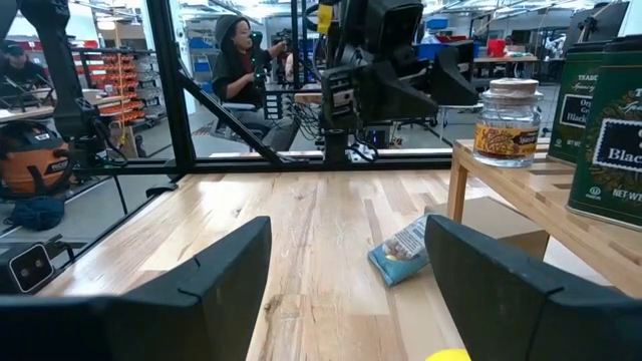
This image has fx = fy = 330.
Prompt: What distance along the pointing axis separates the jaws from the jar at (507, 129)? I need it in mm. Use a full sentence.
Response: Moving straight along its axis, the tool tip reaches the level of the jar at (507, 129) after 136 mm.

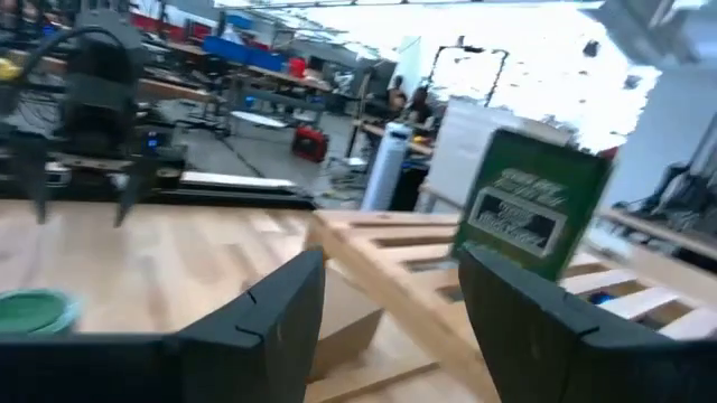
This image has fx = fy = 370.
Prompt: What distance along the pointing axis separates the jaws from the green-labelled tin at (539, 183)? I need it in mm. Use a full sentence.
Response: Moving straight along its axis, the tool tip reaches the level of the green-labelled tin at (539, 183) after 79 mm.

